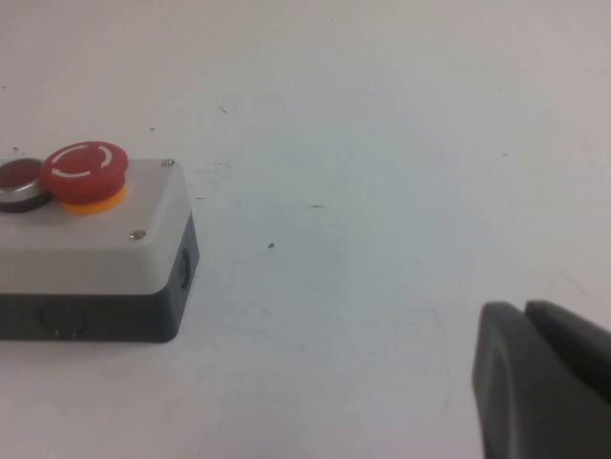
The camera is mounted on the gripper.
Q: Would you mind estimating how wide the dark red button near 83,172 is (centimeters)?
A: 3.5 cm
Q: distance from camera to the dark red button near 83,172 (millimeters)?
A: 255 mm
